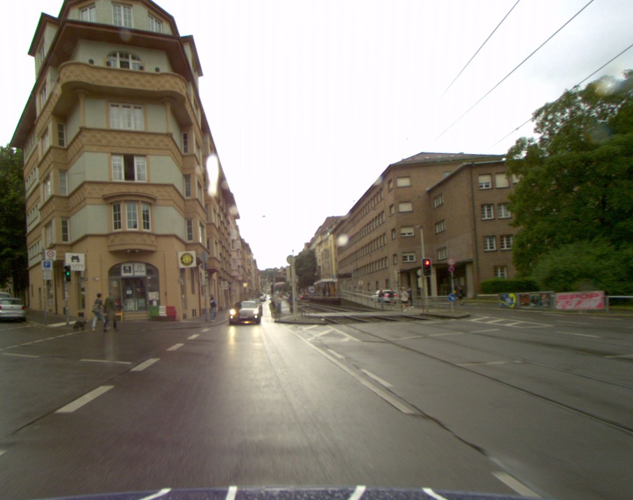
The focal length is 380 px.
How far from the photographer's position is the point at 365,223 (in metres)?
70.1

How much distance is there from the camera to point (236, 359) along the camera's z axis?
9.09 metres

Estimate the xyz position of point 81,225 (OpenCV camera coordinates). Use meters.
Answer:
(-14.31, -1.65, 20.88)

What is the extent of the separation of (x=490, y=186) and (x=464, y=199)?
2.57m

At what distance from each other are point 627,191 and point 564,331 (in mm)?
18289

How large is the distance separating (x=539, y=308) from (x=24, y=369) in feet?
85.3

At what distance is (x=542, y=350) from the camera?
10.2 metres

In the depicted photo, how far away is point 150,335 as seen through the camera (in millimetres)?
14436

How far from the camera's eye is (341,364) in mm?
8793

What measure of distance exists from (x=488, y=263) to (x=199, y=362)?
1638 inches

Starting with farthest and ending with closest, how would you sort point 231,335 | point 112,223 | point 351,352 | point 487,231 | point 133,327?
point 487,231 → point 112,223 → point 133,327 → point 231,335 → point 351,352

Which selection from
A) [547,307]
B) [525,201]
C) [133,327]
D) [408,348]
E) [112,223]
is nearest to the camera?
[408,348]

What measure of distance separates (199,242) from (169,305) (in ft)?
19.4

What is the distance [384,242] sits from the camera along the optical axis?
196 ft

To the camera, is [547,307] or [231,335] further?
[547,307]

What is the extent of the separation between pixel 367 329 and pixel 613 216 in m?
21.5

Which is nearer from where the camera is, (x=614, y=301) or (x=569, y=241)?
(x=614, y=301)

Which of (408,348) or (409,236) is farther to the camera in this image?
(409,236)

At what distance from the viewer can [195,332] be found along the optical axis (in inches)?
641

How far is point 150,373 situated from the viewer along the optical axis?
295 inches

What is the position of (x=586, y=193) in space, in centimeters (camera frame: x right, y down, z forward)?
(1663, -331, 2955)

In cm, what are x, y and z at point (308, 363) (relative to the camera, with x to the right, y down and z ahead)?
(-25, 264, 872)

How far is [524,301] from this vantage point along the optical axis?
25.6 metres
